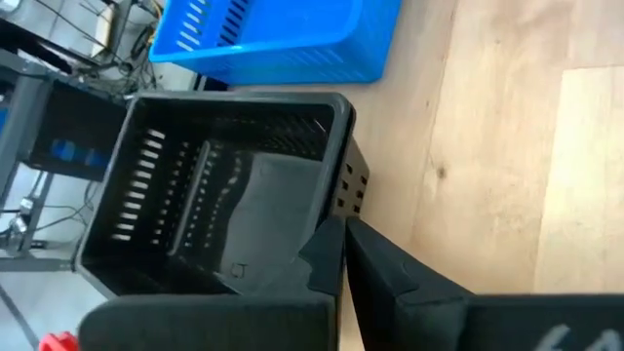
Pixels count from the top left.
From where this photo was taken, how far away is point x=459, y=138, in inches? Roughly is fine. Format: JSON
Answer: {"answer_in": 6}
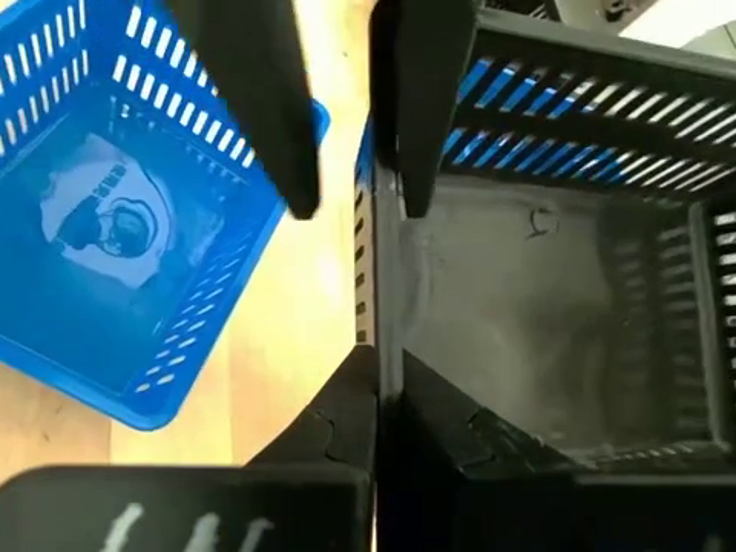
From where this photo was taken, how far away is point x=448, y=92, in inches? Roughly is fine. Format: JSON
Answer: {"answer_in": 3}
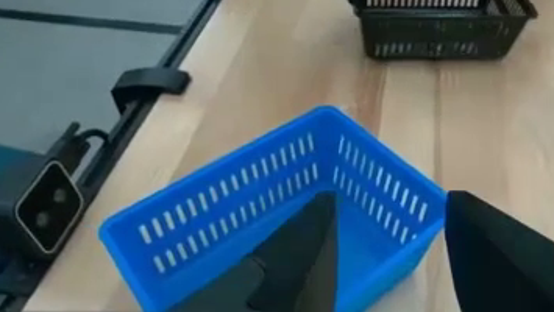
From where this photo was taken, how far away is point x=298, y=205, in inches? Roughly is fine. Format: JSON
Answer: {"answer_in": 13}
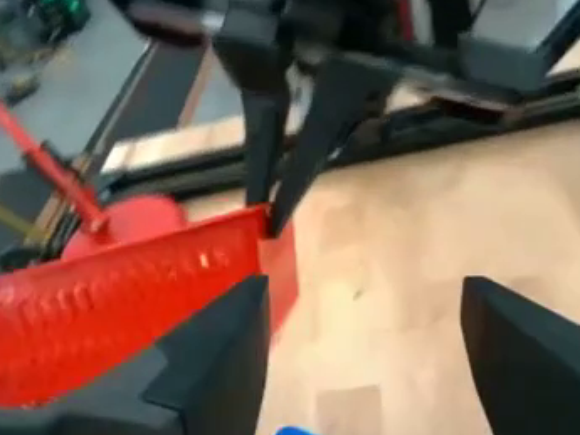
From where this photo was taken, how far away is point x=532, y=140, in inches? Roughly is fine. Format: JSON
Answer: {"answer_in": 22}
